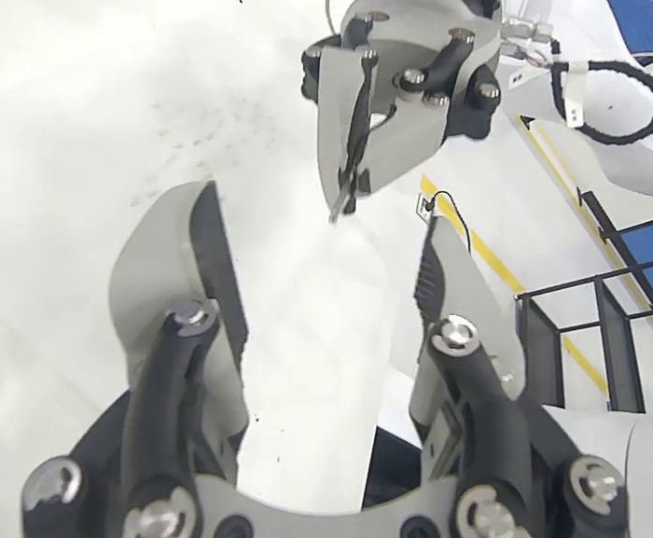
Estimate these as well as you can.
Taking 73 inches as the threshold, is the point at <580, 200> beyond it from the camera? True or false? true
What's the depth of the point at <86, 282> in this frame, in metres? 0.231 metres
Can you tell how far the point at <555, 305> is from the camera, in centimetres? 288.3 centimetres
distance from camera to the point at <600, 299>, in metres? 2.110 metres
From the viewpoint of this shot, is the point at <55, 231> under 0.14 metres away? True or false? false
